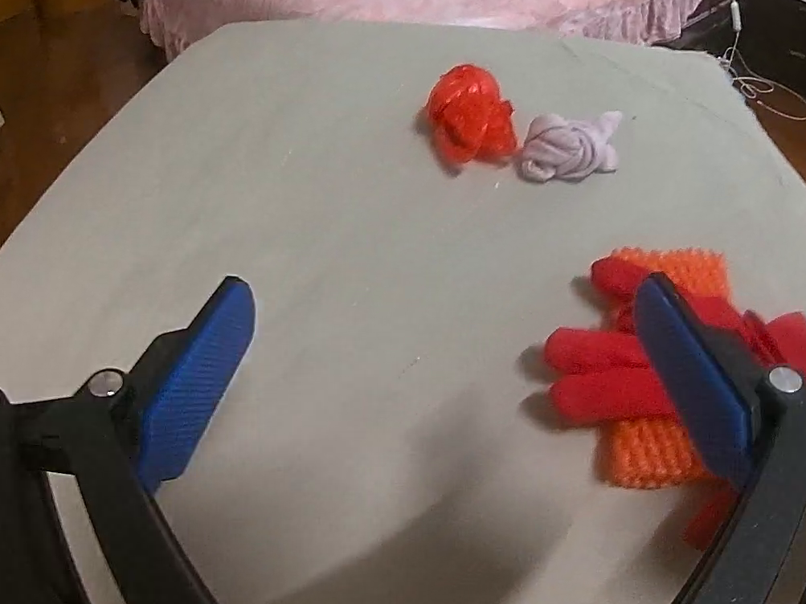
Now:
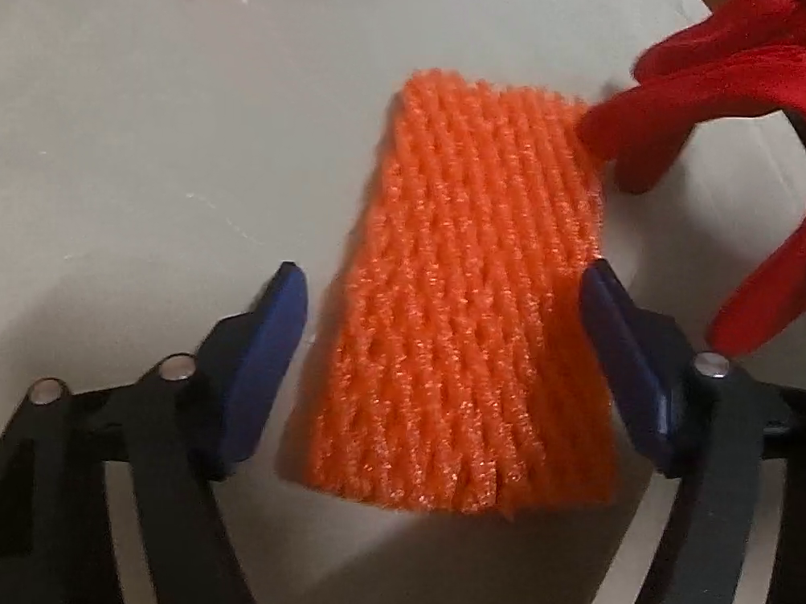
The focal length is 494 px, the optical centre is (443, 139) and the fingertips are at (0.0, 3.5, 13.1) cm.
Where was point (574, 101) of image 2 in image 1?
[720, 255]
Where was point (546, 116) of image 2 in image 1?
[698, 267]
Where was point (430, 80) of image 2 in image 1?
[624, 253]
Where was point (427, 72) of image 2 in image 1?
[621, 247]
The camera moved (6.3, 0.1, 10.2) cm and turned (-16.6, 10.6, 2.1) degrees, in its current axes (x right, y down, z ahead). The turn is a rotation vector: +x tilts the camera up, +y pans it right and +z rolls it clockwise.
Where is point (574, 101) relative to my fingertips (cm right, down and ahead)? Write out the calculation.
Match in image 1: (720, 255)
Lens distortion: too large to triangulate
Estimated depth: about 16.5 cm
Right of the camera = (x - centre x) * depth / focal length = (574 - 443) * 16.5 / 494 = 4.4 cm
Down from the camera = (y - centre y) * depth / focal length = (101 - 139) * 16.5 / 494 = -1.3 cm
From the fingertips = (right, down, depth) - fingertips = (4.4, -1.3, 16.5) - (0.0, 3.5, 13.1) = (4.4, -4.8, 3.4) cm
Would the fingertips close on that exact spot? no
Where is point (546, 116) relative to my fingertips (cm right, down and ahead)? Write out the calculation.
Match in image 1: (698, 267)
Lens distortion: too large to triangulate
Estimated depth: about 15.8 cm
Right of the camera = (x - centre x) * depth / focal length = (546 - 443) * 15.8 / 494 = 3.3 cm
Down from the camera = (y - centre y) * depth / focal length = (116 - 139) * 15.8 / 494 = -0.7 cm
From the fingertips = (right, down, depth) - fingertips = (3.3, -0.7, 15.8) - (0.0, 3.5, 13.1) = (3.3, -4.2, 2.7) cm
Would the fingertips close on that exact spot? no
